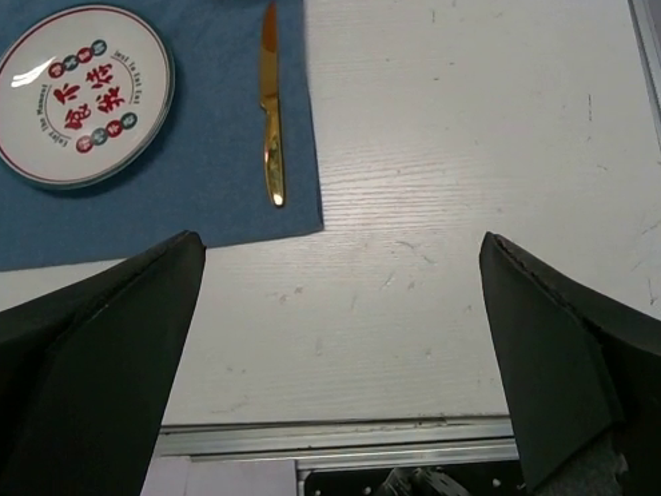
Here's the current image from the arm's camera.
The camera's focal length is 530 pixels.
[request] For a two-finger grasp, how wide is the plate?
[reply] 19.4 cm
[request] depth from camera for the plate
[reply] 53.1 cm
